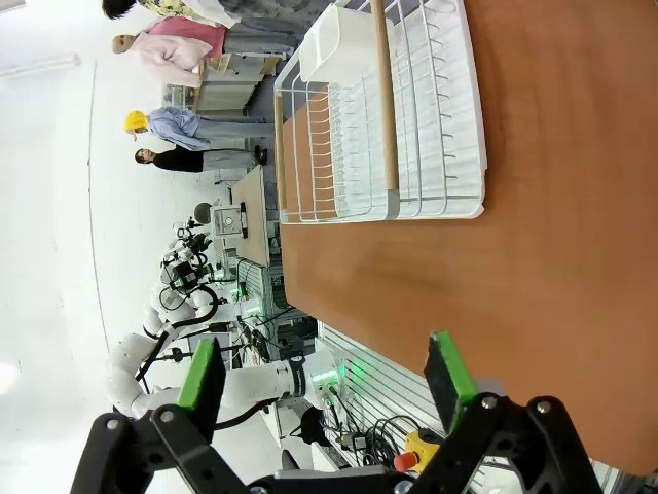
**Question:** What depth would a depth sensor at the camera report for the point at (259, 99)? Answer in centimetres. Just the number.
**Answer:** 451.0

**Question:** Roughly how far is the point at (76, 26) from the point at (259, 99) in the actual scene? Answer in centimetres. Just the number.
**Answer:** 257.1

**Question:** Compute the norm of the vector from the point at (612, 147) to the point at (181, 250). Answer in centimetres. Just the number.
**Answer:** 114.1

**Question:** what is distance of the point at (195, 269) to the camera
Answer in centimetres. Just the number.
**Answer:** 117.9

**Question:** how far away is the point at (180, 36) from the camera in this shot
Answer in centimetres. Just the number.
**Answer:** 222.3

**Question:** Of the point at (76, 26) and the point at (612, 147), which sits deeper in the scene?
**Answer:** point at (76, 26)

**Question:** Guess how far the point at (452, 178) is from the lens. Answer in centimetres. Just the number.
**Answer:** 48.7

